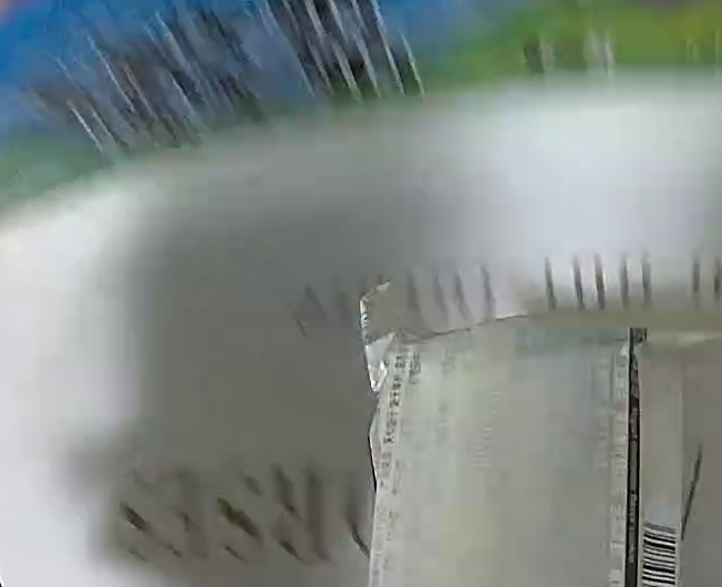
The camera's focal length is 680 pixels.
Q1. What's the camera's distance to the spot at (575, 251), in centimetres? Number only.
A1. 20.1

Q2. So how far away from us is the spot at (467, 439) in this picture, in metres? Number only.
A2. 0.112

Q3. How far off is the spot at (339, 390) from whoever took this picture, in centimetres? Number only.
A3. 22.0

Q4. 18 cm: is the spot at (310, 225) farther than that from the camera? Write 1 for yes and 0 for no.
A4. 1

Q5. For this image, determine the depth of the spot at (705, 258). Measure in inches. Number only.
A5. 7.3

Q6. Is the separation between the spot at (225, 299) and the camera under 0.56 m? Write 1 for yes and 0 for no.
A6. 1

